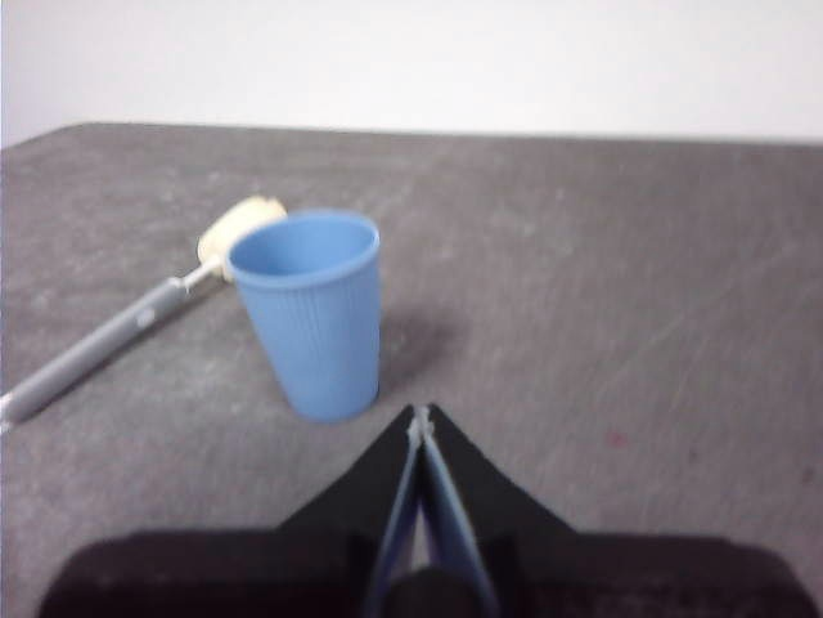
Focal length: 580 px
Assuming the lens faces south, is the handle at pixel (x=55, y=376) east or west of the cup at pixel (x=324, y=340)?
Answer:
east
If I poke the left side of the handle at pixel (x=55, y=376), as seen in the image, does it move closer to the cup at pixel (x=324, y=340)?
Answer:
yes
